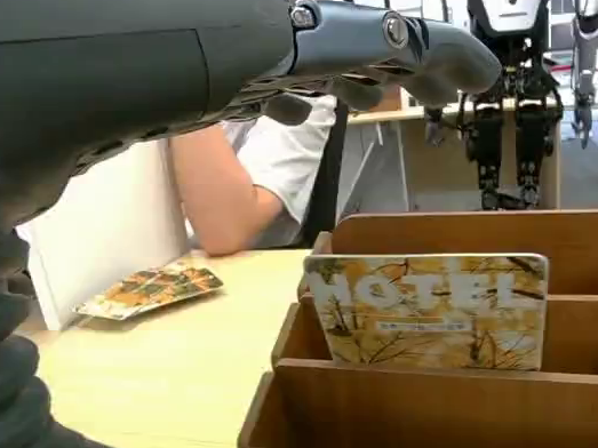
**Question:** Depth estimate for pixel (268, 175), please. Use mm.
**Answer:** 531 mm

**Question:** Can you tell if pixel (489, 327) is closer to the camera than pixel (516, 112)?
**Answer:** Yep

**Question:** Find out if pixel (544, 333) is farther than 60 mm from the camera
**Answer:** Yep

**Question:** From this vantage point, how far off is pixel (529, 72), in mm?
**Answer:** 1751 mm

